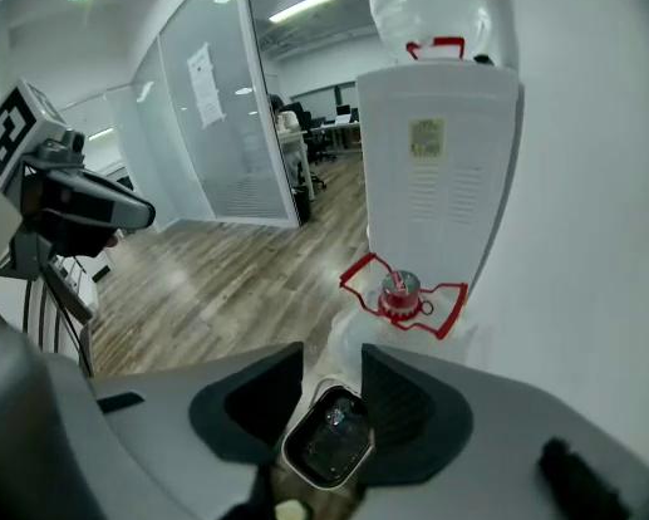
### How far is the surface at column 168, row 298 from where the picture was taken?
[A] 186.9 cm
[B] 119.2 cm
[B] 119.2 cm

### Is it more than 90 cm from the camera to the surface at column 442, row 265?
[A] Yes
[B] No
[B] No

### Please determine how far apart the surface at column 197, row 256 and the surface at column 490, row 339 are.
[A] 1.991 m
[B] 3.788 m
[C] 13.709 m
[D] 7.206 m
[A] 1.991 m

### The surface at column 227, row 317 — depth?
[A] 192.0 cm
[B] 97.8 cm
[B] 97.8 cm

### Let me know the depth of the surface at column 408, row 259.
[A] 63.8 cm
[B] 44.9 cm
[B] 44.9 cm

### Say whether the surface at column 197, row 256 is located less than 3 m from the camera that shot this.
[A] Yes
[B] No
[A] Yes

